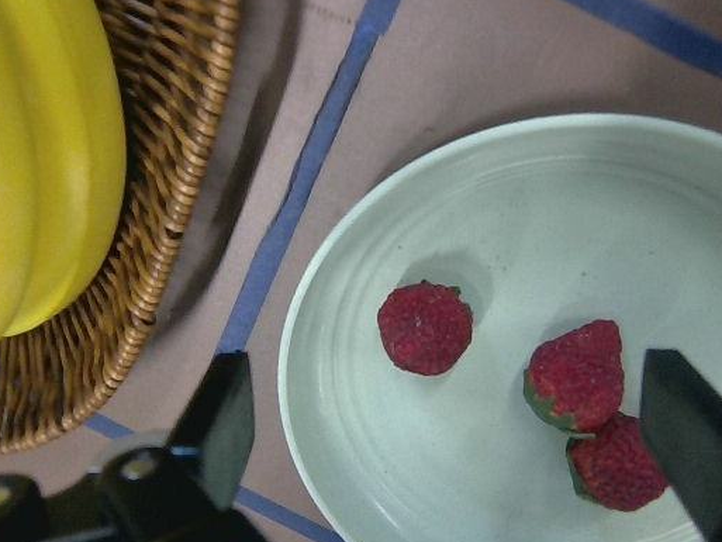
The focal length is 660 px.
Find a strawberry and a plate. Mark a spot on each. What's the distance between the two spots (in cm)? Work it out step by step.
Strawberry: pixel (425, 320), depth: about 20.6 cm
Plate: pixel (660, 227), depth: about 20.3 cm
Gap in the image plane: about 7.8 cm
Depth gap = 20.6 - 20.3 = 0.3 cm
Distance = sqrt(gap in the image plane^2 + depth gap^2) = sqrt(7.8^2 + 0.3^2) = 7.8 cm
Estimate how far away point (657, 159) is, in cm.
18.9
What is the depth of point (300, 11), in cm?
20.8
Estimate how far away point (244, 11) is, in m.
0.210
